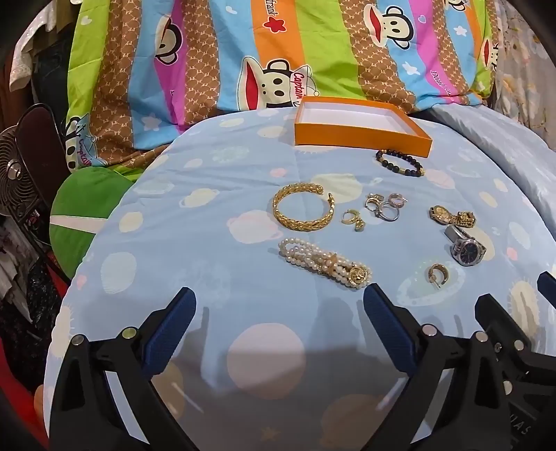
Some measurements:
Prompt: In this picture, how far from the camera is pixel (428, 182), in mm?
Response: Close to 210 millimeters.

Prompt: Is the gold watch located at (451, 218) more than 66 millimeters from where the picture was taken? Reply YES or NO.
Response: YES

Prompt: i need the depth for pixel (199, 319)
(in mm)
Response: Estimated at 128 millimeters.

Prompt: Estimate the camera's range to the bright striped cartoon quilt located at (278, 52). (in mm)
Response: Roughly 438 millimeters.

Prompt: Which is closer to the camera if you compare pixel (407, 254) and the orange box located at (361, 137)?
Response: It's pixel (407, 254).

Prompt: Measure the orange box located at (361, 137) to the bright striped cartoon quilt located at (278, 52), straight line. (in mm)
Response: Somewhere around 405 millimeters.

